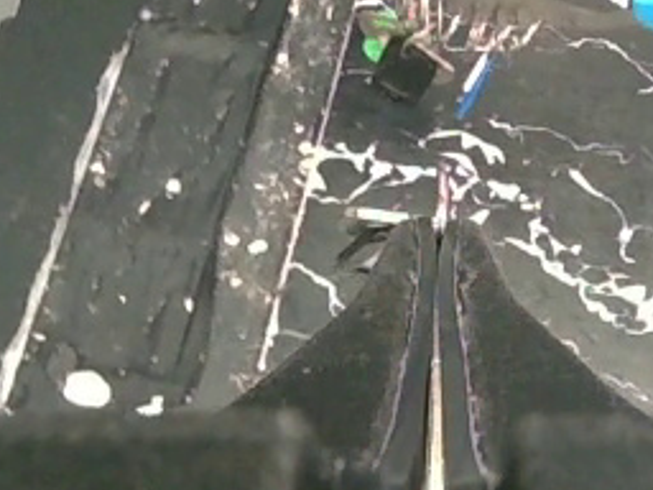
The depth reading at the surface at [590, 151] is 46.5 cm.
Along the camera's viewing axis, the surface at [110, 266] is 44.5 cm out.
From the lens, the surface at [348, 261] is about 44.9 cm away.
